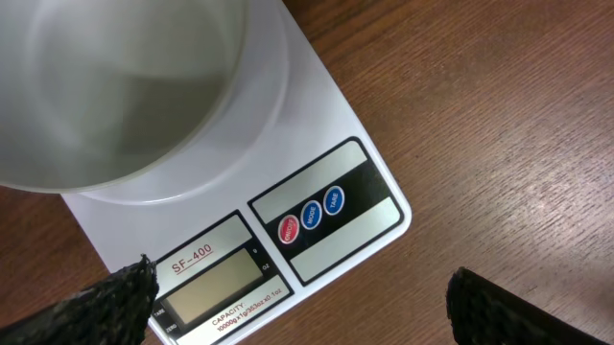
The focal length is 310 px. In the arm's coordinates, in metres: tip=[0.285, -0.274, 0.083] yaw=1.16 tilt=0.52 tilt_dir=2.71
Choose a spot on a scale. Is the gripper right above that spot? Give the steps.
Scale: at (263, 211)
Going straight down, the gripper lands at: (303, 243)
Offset right in the image ≈ -0.022 m
Offset up in the image ≈ 0.017 m
Image right, in the arm's axes = (cos(yaw), sin(yaw)) = (cos(1.16), sin(1.16)) = (0.399, 0.917)
Image up, in the arm's axes = (-sin(yaw), cos(yaw)) = (-0.917, 0.399)
Move = offset right × image right + offset up × image up = -0.022 × (0.399, 0.917) + 0.017 × (-0.917, 0.399) = (-0.024, -0.013) m
Goal = tip + move = (0.285, -0.274) + (-0.024, -0.013) = (0.261, -0.287) m
Length of the move = √((-0.024)² + (-0.013)²) = 0.027 m
Lined up (within 0.02 m)? 0.027 ≥ 0.02, so no
